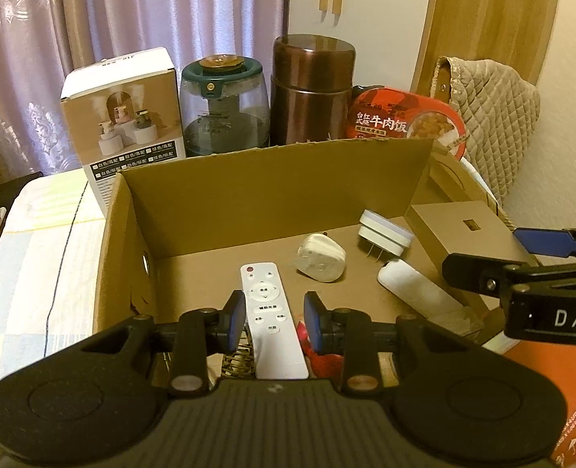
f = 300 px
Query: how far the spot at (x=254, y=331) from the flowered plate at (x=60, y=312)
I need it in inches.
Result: can't see any flowered plate
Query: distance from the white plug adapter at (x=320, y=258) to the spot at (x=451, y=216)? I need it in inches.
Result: about 5.6 inches
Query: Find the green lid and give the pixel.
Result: (x=245, y=71)
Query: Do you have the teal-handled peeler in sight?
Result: nope
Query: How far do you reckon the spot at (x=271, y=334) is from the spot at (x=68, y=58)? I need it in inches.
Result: about 49.0 inches
